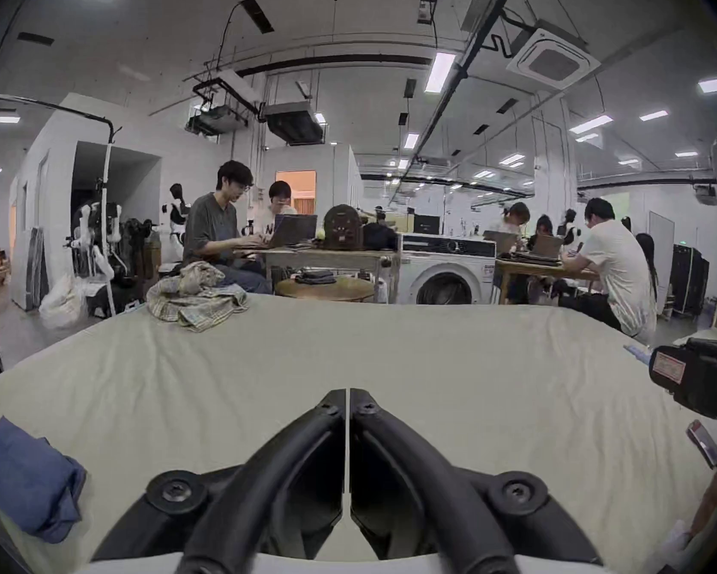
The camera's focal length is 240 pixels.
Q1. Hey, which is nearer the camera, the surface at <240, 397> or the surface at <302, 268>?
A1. The surface at <240, 397>.

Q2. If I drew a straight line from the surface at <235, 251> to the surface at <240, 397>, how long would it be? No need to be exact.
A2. About 1.19 meters.

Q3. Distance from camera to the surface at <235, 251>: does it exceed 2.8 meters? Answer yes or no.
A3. No.

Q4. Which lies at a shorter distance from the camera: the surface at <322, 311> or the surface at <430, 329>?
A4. The surface at <430, 329>.

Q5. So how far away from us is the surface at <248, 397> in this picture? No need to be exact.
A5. About 0.36 meters.

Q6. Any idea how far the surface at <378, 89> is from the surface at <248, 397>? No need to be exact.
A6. About 7.38 meters.

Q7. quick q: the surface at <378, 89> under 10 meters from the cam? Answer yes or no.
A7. Yes.

